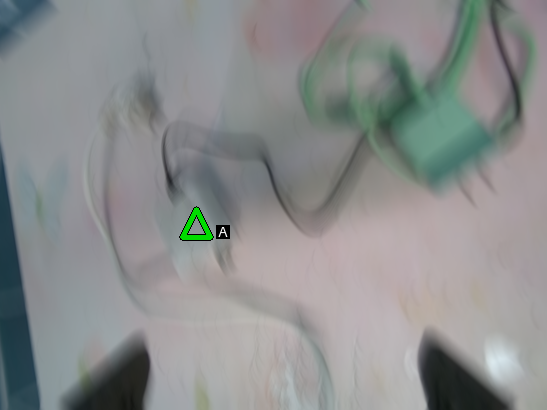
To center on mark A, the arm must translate left.
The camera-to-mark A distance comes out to 227 mm.
